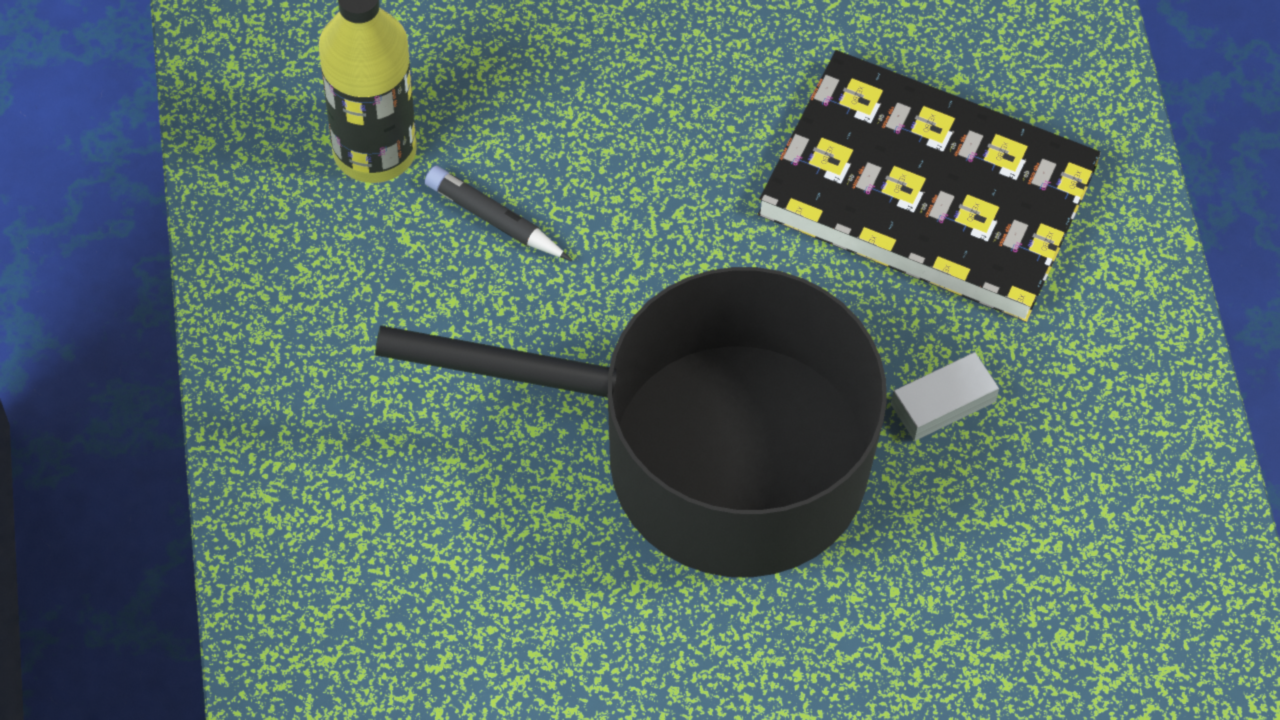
Prompt: Need depth of the block at x=944, y=396 from the camera.
Response: The z-distance from the camera to the block at x=944, y=396 is 2.28 m.

Prompt: Find the distance between the book at x=929, y=184 and the camera.
Response: Looking through the camera, the book at x=929, y=184 is about 2.36 m away.

Prompt: What's the range from the camera to the bottle at x=368, y=92?
Response: The distance between the lens and the bottle at x=368, y=92 is 2.27 m.

Prompt: how far away is the pot at x=720, y=414 from the camera in this shot
Response: Along the camera's viewing axis, the pot at x=720, y=414 is 2.29 m out.

